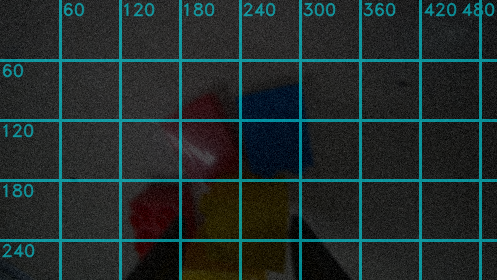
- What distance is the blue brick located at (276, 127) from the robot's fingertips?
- About 51 millimeters from the blue brick located at (276, 127).
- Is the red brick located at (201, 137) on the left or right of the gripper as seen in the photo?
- Left for the red brick located at (201, 137).
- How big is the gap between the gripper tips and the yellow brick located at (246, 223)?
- Roughly 6 millimeters.
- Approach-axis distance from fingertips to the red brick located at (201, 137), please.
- Close to 31 millimeters.
